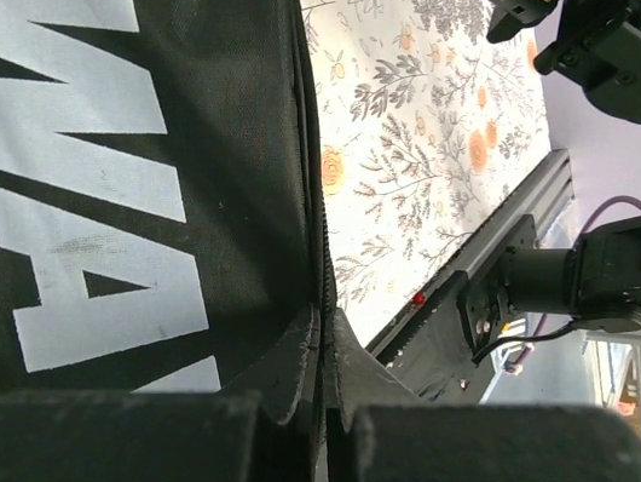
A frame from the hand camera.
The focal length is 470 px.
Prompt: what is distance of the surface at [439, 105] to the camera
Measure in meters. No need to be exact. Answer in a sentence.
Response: The z-distance from the camera to the surface at [439, 105] is 0.39 meters.

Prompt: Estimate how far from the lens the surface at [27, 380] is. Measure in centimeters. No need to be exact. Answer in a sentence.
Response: The surface at [27, 380] has a depth from the camera of 17 centimeters.

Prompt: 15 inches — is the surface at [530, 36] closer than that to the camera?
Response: no

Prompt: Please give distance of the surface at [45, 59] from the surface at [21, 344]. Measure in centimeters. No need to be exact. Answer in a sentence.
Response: The 3D distance between the surface at [45, 59] and the surface at [21, 344] comes to 10 centimeters.

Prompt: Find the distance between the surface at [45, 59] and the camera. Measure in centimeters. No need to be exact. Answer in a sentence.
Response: The surface at [45, 59] lies at roughly 17 centimeters from the camera.

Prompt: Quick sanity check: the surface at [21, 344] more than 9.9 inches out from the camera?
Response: no

